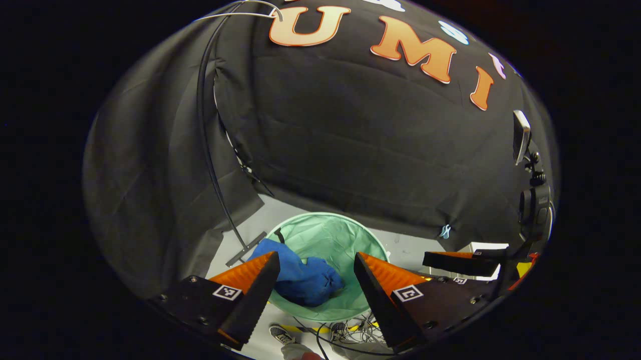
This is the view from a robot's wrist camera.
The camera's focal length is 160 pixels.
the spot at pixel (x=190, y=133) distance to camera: 48.1 cm
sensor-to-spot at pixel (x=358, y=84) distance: 47.5 cm
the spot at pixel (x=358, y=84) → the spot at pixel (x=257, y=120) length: 48.3 cm
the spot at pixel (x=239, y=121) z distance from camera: 67.0 cm
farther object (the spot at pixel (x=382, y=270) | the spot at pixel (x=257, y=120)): the spot at pixel (x=257, y=120)
